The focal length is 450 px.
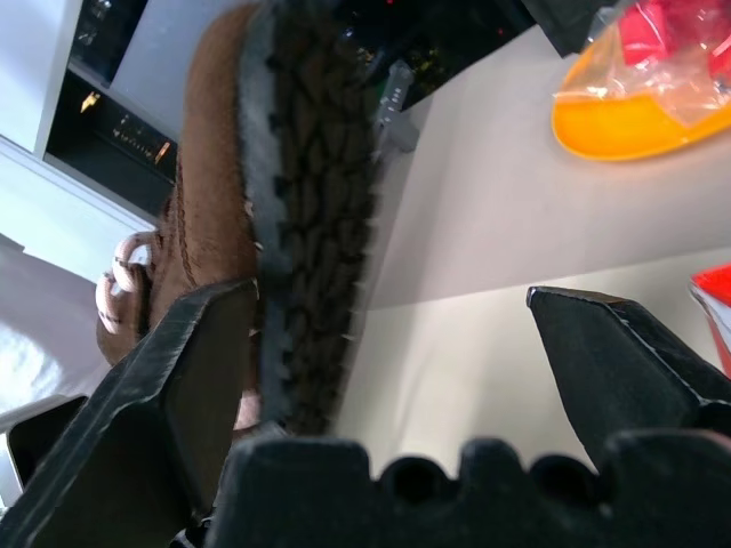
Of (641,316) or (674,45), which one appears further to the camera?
(674,45)

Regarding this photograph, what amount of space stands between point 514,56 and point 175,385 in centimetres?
60.9

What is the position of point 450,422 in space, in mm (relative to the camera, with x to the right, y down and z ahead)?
(68, 115, 343)

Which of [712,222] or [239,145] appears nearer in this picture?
[239,145]

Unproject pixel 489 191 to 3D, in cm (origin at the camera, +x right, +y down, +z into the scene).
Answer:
(13.1, -8.2, 45.9)

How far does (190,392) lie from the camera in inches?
2.56

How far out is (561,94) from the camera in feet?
1.291

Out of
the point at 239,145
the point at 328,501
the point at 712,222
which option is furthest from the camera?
the point at 712,222

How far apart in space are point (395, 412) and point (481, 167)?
10.83 inches

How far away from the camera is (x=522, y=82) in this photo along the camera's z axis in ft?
1.679

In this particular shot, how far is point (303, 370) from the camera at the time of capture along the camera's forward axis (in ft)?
0.422

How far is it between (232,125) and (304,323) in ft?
0.180

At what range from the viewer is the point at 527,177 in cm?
42.6

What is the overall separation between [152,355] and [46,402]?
183 millimetres

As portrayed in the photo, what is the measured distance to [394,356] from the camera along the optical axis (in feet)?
1.437

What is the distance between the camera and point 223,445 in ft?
0.256

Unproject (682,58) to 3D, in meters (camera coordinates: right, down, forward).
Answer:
(0.215, -0.142, 0.300)

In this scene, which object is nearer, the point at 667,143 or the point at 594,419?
the point at 594,419

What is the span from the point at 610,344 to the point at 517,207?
1.187 ft

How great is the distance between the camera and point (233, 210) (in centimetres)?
11.5

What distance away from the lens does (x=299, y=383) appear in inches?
5.02

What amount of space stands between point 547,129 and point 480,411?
0.912 ft

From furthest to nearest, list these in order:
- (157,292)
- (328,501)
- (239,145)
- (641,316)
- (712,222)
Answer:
1. (712,222)
2. (157,292)
3. (239,145)
4. (641,316)
5. (328,501)
